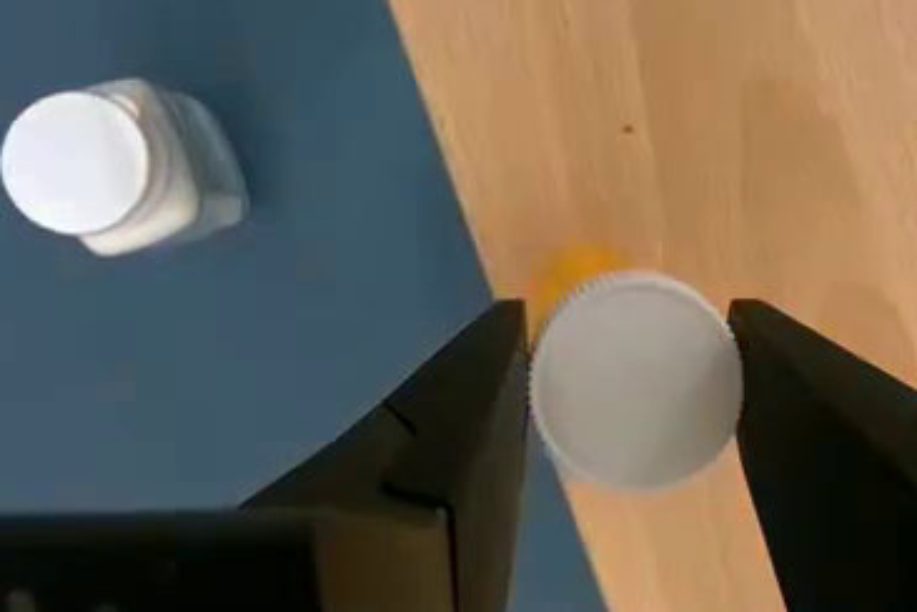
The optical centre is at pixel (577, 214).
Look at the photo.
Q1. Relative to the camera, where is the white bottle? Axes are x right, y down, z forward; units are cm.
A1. -12.3, -0.8, 22.0

